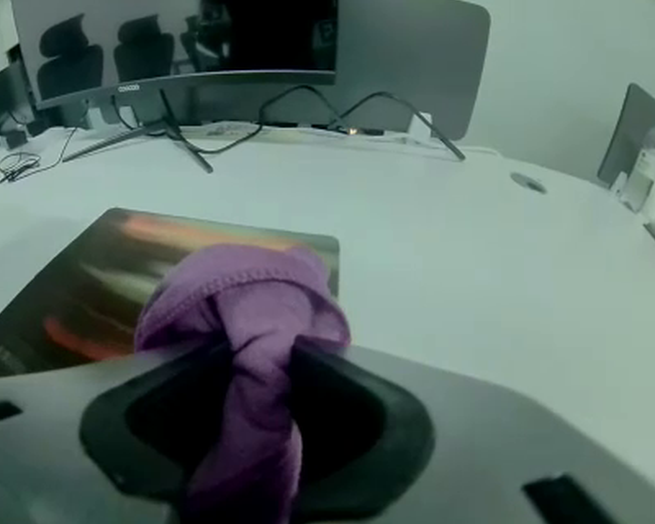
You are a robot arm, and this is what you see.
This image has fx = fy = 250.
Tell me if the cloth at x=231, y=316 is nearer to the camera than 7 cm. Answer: No
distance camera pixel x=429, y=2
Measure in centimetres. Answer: ~25.2 cm
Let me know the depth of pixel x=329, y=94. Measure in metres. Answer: ~0.362 m
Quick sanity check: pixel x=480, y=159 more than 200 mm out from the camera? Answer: Yes
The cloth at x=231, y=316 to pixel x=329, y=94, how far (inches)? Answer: ~16.0 in
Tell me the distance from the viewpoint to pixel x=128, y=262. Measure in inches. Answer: ~6.0 in
